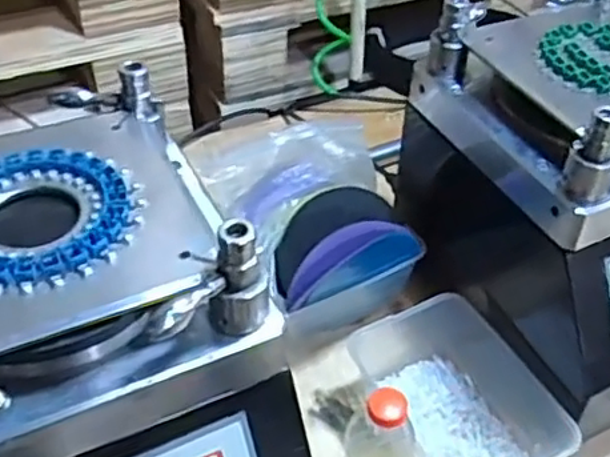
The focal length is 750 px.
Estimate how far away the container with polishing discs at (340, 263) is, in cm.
68.7
